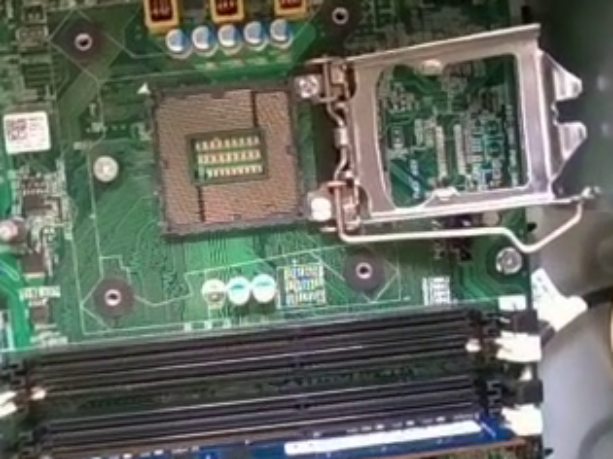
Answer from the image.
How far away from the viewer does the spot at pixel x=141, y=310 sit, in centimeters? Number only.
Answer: 22.6
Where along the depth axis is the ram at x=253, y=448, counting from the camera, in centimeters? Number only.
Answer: 21.4
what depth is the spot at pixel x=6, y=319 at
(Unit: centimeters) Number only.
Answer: 22.3
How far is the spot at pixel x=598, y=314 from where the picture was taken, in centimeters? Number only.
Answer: 24.7
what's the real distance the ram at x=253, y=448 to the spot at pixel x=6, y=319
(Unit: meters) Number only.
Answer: 0.083
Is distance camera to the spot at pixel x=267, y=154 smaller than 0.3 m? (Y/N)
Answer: Y.
